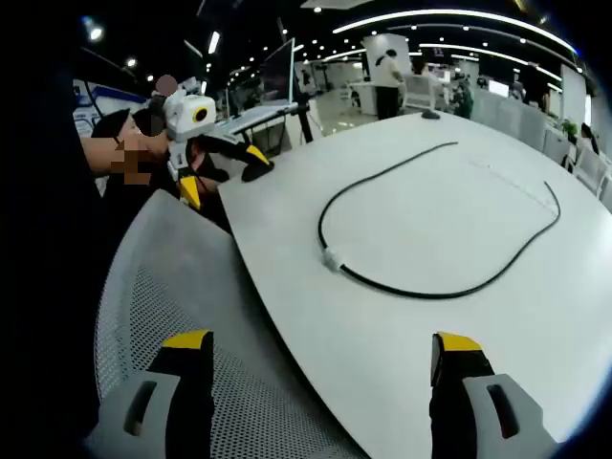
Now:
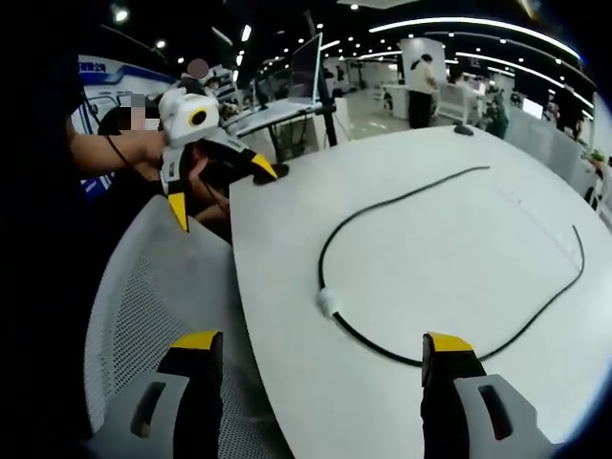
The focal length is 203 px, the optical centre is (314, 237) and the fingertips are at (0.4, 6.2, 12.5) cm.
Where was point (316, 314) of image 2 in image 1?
[323, 269]
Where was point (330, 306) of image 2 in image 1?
[336, 261]
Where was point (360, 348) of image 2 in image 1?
[370, 291]
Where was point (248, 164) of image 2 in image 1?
[243, 154]
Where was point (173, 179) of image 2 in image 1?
[182, 166]
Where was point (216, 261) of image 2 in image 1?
[219, 249]
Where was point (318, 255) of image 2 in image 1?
[317, 224]
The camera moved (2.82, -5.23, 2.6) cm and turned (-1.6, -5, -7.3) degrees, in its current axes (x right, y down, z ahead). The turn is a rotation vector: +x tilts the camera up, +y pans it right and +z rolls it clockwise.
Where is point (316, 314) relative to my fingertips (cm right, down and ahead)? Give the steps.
In image 1: (323, 269)
Lens distortion: small
Without the rotation = (323, 269) rotated by (1.6, 5, 7.3) degrees = (337, 265)
Parallax in y = 265 − 314 = -49 px
Pixels from centre = 265 − 237 = 28 px
Depth = (focal length × move down − pixels from centre × move ahead) ÷ parallax = (203 × (-5.23) − 28 × 2.6) ÷ (-49) = (-1061.69 − 72.8) ÷ (-49) = -1134.49 ÷ (-49) = 23.2 cm
Right of the camera ≈ 0.1 cm
Down from the camera ≈ 9.1 cm
Offset = (right, down, depth) − fingertips = (0.1, 9.1, 23.2) − (0.4, 6.2, 12.5) = (-0.3, 2.9, 10.7) cm
Between the fingers? no
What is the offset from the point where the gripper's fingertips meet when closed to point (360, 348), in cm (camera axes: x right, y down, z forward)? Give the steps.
In image 1: (370, 291)
Lens distortion: too large to triangulate
Estimated depth ≈ 19.0 cm
Right of the camera ≈ 4.8 cm
Down from the camera ≈ 11.8 cm
Offset = (right, down, depth) − fingertips = (4.8, 11.8, 19.0) − (0.4, 6.2, 12.5) = (4.4, 5.6, 6.5) cm
Between the fingers? no
